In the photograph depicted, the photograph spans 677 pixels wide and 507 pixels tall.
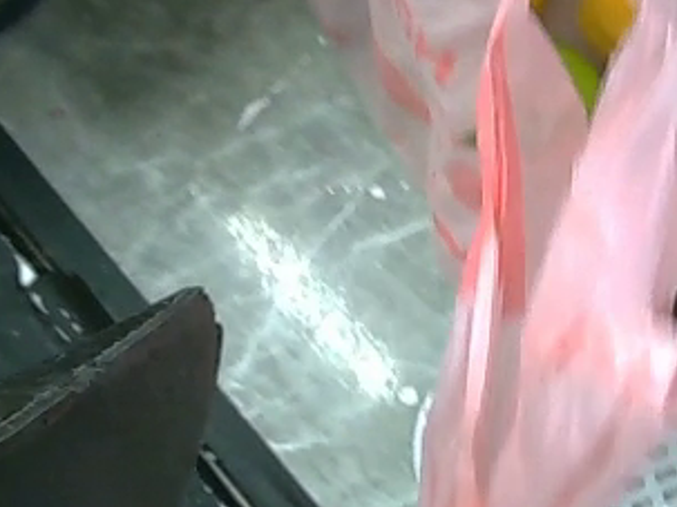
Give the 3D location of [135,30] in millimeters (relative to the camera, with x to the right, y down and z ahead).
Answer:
(-117, -131, 529)

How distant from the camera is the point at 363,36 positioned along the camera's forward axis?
47.0cm

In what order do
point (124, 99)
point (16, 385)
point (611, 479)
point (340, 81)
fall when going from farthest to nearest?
point (124, 99), point (340, 81), point (611, 479), point (16, 385)

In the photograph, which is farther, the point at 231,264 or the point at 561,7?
the point at 231,264

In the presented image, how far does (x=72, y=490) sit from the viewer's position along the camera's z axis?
0.344ft

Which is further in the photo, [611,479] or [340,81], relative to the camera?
[340,81]

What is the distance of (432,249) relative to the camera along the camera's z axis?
17.82 inches

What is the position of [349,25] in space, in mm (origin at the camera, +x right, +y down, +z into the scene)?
(6, -118, 453)

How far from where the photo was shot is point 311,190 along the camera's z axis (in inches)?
18.89

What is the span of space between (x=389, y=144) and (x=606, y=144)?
1.058 ft

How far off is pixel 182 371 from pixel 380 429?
1.070ft

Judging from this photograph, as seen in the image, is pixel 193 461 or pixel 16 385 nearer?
pixel 16 385

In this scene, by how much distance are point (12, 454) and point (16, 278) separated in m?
0.468

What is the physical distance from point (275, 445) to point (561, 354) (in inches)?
13.74

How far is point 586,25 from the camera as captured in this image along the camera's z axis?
1.375 ft

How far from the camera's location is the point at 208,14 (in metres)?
0.513

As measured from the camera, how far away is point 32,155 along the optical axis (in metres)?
0.543

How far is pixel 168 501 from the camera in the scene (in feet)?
0.442

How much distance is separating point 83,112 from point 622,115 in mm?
437

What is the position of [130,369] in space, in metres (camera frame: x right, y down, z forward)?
(-0.026, 0.015, 0.120)

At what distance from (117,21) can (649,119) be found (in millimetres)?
443

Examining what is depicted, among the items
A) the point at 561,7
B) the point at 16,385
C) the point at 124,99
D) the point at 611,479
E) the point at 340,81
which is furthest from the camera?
the point at 124,99

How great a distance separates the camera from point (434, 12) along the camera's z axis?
239 millimetres
